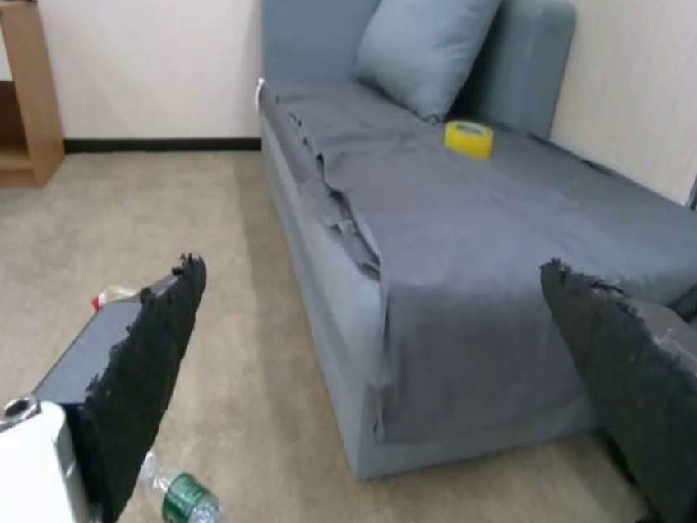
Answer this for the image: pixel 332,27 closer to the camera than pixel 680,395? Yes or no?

no

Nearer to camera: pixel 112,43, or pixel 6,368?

pixel 6,368

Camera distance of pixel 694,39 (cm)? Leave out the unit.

88.0

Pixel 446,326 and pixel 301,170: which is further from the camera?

pixel 301,170

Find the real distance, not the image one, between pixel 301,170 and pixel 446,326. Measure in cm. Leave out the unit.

45.0

